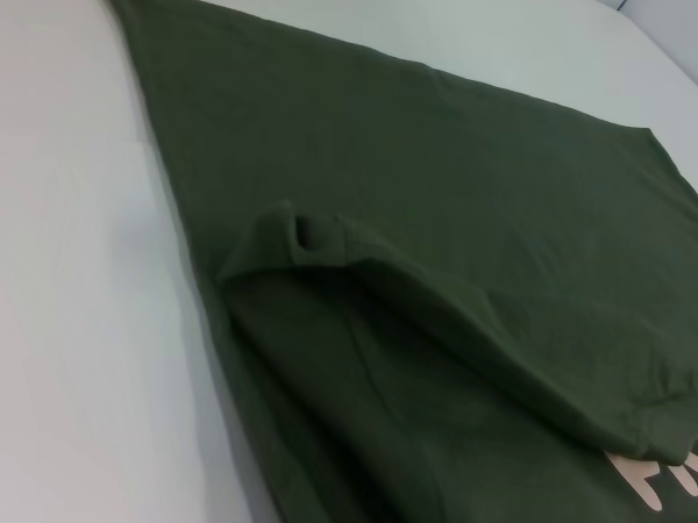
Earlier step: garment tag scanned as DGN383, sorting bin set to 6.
**Question:** How far is point [36, 21] from where the picture was taken? (in cm) Format: JSON
**Answer:** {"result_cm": 34.2}

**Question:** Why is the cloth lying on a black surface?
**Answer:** The surface under the cloth is white or very pale, not black.

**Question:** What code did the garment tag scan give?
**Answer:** DGN383

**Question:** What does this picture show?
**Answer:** A piece of dark green fabric, partly folded and with a pale print near one edge of the view, lies on a smooth, pale surface.

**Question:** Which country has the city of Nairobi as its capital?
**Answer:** Kenya

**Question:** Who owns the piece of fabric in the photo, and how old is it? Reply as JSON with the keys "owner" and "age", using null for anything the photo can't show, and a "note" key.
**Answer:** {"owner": null, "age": null, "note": "The photo can't show who owns the fabric or how old it is."}

